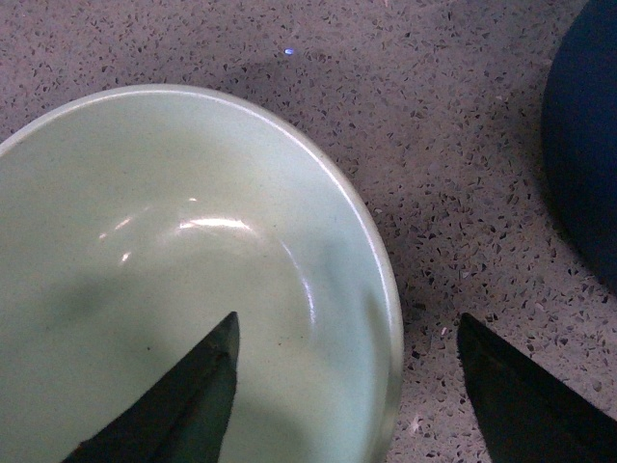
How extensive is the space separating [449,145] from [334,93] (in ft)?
0.158

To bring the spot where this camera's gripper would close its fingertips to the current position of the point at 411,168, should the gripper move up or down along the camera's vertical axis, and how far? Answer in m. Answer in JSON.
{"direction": "up", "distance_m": 0.047}

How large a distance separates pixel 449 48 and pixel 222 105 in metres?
0.099

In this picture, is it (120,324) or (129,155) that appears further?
(120,324)

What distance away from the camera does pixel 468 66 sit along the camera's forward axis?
0.470ft

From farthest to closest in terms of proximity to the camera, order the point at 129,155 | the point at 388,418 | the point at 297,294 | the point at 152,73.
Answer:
the point at 152,73, the point at 297,294, the point at 129,155, the point at 388,418

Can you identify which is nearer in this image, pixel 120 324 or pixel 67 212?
pixel 67 212

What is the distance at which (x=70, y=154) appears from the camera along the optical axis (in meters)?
0.106

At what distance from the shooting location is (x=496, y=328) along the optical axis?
0.131 metres

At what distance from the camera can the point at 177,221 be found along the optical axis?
137 millimetres

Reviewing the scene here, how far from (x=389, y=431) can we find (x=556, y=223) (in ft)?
0.320

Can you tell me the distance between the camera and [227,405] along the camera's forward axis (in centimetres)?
9.0

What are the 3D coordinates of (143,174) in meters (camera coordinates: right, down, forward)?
(-0.053, -0.020, 0.123)

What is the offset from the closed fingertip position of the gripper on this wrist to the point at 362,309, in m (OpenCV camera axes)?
(0.007, -0.003, 0.002)

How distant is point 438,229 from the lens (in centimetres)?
13.7

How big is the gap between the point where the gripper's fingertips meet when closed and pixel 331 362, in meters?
0.037

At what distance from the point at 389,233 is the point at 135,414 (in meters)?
0.100

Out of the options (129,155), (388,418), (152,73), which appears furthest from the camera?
(152,73)

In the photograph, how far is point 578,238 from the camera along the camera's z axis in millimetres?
125

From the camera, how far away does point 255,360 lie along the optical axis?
139mm

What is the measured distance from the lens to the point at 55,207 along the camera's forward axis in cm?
11.6

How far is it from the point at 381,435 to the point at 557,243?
95mm

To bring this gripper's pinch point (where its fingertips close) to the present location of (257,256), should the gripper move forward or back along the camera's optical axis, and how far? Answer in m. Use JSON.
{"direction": "forward", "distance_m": 0.041}

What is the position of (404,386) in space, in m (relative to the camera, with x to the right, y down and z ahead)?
(0.033, 0.052, 0.132)

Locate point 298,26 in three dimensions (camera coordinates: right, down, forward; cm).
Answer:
(-0.4, -8.5, 15.5)

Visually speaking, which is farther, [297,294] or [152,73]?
[152,73]

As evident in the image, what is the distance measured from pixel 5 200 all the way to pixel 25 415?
6.7cm
